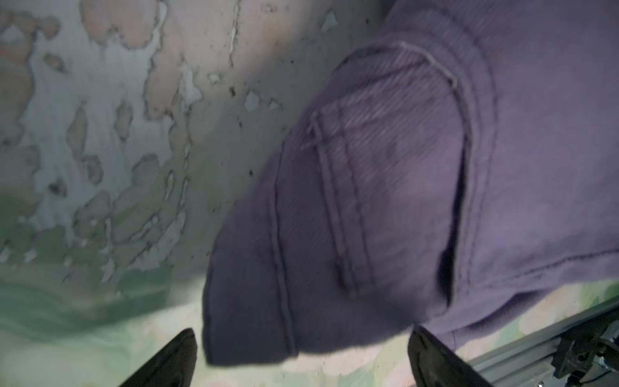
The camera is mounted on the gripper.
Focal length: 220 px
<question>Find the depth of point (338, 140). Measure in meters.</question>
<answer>Approximately 0.064 m.</answer>
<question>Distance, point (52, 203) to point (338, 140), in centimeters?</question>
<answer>My estimate is 11.1 cm.</answer>
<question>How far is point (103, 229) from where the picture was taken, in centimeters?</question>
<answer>I'd say 9.2 cm.</answer>
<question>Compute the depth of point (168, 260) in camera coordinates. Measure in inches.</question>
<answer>The camera is 4.0 in from point (168, 260).</answer>
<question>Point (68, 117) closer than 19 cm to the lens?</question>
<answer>Yes.</answer>
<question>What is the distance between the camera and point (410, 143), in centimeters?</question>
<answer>6.1 cm from the camera.</answer>
